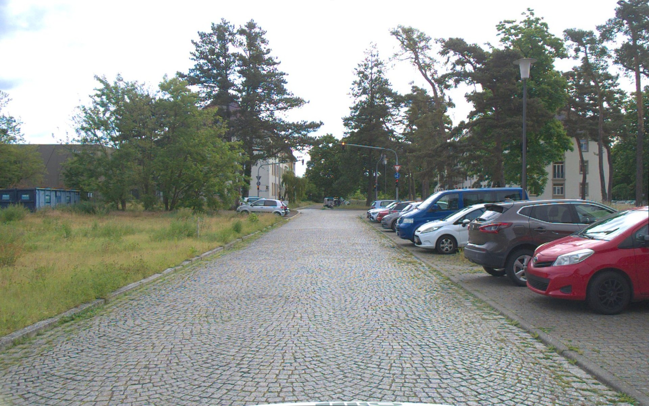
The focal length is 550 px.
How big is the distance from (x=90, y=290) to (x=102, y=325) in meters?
1.85

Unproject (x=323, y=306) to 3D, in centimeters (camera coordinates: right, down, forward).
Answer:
(-8, 148, 793)

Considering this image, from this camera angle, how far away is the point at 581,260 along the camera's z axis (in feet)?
25.8

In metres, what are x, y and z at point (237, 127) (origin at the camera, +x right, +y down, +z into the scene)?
(-9.95, -7.39, 58.62)

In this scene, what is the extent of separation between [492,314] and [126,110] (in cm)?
4088

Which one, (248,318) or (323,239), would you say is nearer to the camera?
(248,318)

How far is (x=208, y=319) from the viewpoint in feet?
23.8

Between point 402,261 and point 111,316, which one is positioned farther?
point 402,261

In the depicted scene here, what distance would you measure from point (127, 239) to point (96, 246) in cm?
302

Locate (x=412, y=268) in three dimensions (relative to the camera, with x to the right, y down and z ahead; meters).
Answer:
(1.96, 1.56, 12.88)

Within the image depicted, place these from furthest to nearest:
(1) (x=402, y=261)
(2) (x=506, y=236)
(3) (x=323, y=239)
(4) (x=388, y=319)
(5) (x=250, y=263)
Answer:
(3) (x=323, y=239) → (1) (x=402, y=261) → (5) (x=250, y=263) → (2) (x=506, y=236) → (4) (x=388, y=319)

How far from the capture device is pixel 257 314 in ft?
24.9

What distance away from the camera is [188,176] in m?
38.9

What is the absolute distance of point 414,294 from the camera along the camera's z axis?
9.02 meters

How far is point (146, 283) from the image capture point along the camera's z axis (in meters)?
10.4

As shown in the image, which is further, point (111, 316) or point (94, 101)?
point (94, 101)

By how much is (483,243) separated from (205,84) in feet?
180

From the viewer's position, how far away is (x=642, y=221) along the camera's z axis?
25.8 ft

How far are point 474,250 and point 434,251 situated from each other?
6.26 meters

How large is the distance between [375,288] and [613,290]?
146 inches

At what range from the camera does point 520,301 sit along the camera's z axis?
880 centimetres

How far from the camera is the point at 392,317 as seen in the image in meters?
7.27

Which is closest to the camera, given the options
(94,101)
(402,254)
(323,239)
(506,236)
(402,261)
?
(506,236)
